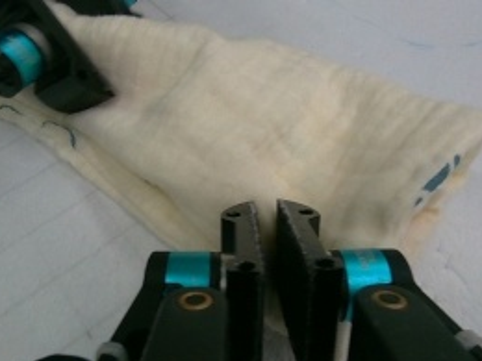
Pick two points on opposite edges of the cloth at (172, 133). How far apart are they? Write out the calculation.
Real size: about 6.0 cm
Opposite edges: (153, 230), (195, 27)
Apparent size = sqrt((195 - 153)^2 + (230 - 27)^2) = 207 px
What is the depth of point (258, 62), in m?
0.116
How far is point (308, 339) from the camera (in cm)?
7.5
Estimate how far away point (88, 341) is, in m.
0.109
